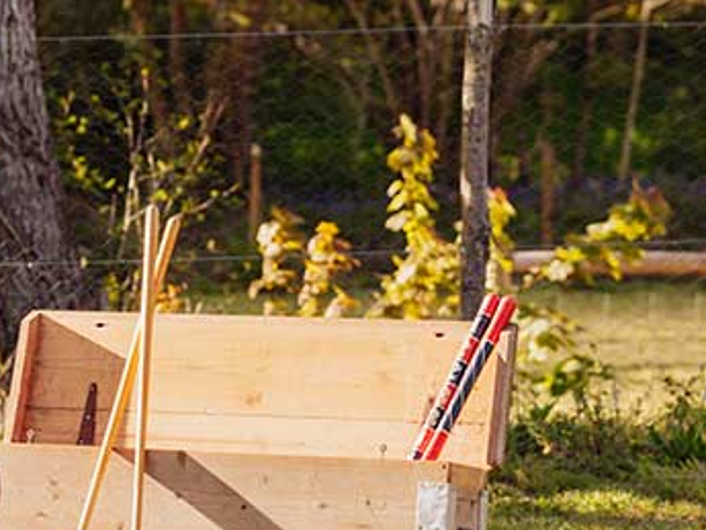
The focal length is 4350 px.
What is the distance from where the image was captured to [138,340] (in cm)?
1207

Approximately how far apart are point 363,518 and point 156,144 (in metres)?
9.26

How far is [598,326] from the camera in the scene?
32.3 metres

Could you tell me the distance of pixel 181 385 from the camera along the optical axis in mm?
12915

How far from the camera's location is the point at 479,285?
17461 mm

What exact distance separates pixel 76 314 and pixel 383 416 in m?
1.07

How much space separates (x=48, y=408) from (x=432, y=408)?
131 centimetres

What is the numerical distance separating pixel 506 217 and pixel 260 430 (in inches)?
259

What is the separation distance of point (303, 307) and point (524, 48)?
69.2ft

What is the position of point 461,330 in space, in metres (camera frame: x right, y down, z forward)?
(0.31, 0.19, 12.56)

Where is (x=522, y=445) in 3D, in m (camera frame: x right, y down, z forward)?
(0.71, 0.75, 18.11)

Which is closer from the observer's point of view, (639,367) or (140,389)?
(140,389)

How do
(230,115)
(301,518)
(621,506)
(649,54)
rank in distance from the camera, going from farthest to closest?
(649,54) > (230,115) > (621,506) > (301,518)

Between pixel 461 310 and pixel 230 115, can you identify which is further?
pixel 230 115

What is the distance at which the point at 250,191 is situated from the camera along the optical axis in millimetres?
31786

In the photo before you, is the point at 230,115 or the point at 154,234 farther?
the point at 230,115

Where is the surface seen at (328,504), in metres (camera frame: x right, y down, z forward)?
(-0.07, 0.64, 11.62)

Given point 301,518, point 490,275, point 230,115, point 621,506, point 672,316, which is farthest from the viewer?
point 672,316

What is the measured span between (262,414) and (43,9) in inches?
1147

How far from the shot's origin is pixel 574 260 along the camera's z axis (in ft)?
61.7

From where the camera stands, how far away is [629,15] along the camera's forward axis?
46093 millimetres

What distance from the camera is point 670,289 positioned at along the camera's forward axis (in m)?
36.3

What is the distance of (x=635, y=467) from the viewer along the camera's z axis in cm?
1769
